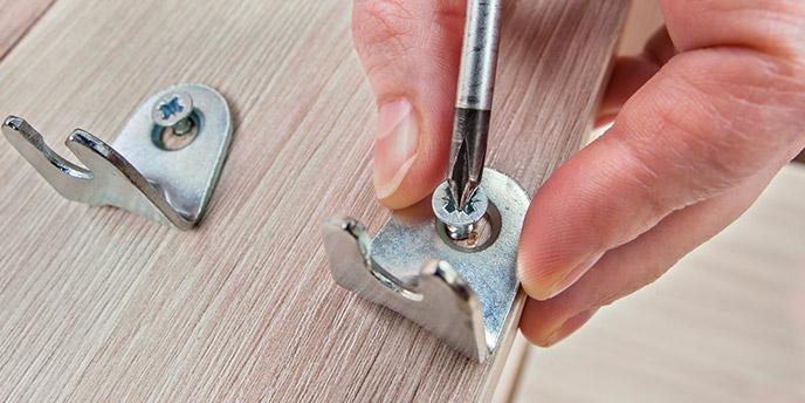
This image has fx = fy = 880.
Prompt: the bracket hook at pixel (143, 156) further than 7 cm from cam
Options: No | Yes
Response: Yes

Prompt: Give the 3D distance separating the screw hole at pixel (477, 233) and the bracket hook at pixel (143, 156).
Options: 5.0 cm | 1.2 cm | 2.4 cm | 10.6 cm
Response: 5.0 cm

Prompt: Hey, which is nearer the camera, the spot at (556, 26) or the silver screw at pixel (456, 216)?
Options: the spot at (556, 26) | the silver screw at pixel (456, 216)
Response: the silver screw at pixel (456, 216)

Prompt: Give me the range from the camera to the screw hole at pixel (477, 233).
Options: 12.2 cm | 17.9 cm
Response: 12.2 cm

